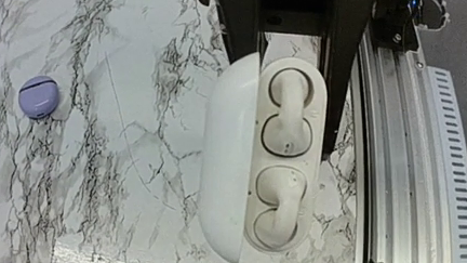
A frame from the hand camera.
Question: i need to know: does the small closed lilac rounded case seen at (38, 96) go farther from the camera or closer to the camera when it's moved to the white charging case seen at (229, 159)?
Answer: Closer

Question: Keeping the white charging case seen at (229, 159) where it is, which way must the small closed lilac rounded case seen at (38, 96) be moved to reach it, right or left?
Answer: Right

Question: can you tell me if the small closed lilac rounded case seen at (38, 96) is down or up from the white charging case seen at (229, 159) in the picture?
Answer: Up

